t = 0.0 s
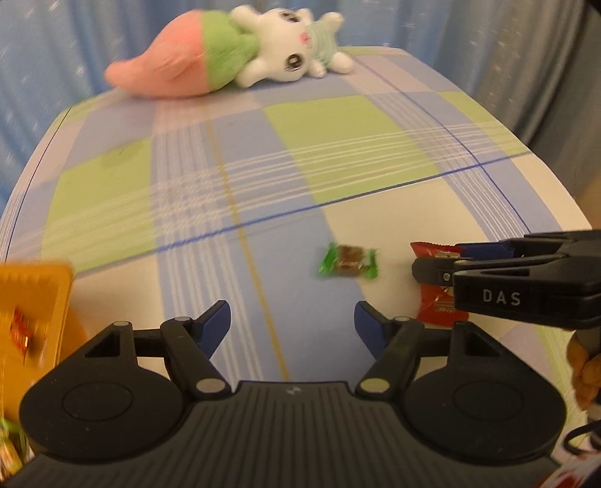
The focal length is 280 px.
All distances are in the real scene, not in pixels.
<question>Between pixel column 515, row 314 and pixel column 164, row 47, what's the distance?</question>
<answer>about 415 mm</answer>
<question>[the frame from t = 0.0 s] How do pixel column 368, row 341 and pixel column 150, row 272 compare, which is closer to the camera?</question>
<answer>pixel column 368, row 341</answer>
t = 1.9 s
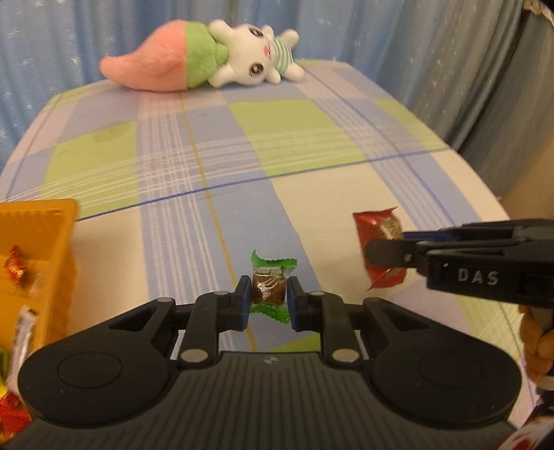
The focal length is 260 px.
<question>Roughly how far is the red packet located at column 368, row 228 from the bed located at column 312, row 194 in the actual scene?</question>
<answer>about 115 mm</answer>
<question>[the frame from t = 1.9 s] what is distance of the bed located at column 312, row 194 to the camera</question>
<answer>about 285 mm</answer>
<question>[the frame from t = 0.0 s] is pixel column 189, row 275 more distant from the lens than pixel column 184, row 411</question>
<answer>yes</answer>
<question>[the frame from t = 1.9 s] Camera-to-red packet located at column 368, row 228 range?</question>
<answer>about 179 mm</answer>
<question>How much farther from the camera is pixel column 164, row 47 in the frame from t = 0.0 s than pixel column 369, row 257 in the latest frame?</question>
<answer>95 mm</answer>
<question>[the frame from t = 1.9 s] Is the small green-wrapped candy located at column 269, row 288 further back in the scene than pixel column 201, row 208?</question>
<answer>no</answer>
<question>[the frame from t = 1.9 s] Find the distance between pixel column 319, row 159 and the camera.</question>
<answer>about 323 mm</answer>
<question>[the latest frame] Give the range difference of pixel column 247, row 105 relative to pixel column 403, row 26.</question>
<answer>about -214 mm</answer>
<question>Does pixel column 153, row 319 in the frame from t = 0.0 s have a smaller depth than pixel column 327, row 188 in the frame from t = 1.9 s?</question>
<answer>yes</answer>
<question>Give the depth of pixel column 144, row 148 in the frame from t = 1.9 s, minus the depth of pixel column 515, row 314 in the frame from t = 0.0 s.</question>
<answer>211 mm</answer>
